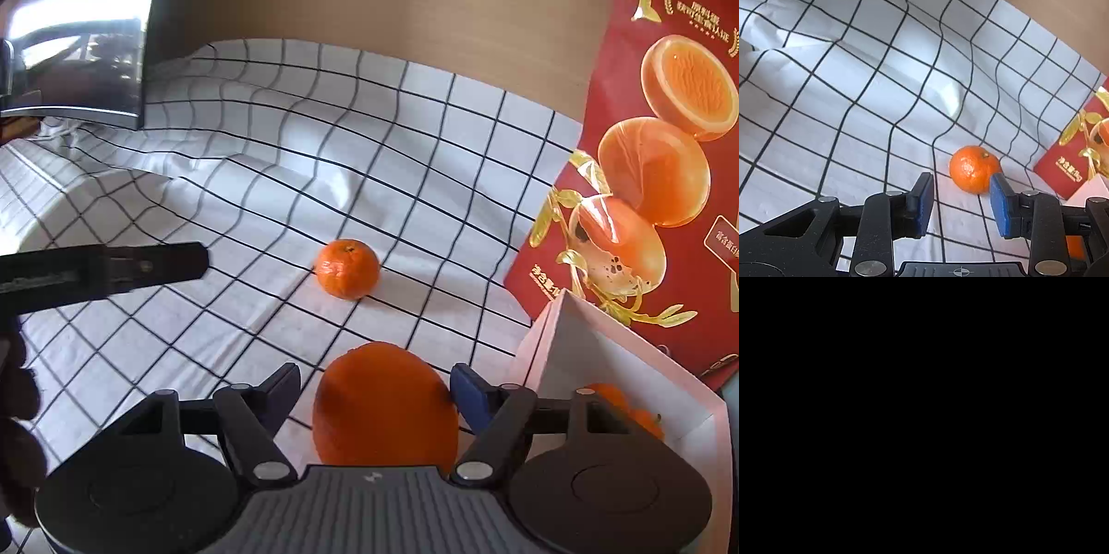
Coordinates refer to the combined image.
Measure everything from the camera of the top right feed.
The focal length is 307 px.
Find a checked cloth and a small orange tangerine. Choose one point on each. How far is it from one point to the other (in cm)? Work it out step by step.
Checked cloth: at (837, 81), depth ≈ 25.6 cm
Small orange tangerine: at (974, 168), depth ≈ 26.7 cm
Difference across the image ≈ 14.3 cm
Depth difference = 26.7 - 25.6 = 1.1 cm
Total distance = sqrt(difference across the image^2 + depth difference^2) = sqrt(14.3^2 + 1.1^2) = 14.3 cm
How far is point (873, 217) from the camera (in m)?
0.087
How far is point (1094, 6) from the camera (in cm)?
36.9
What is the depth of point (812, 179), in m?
0.189
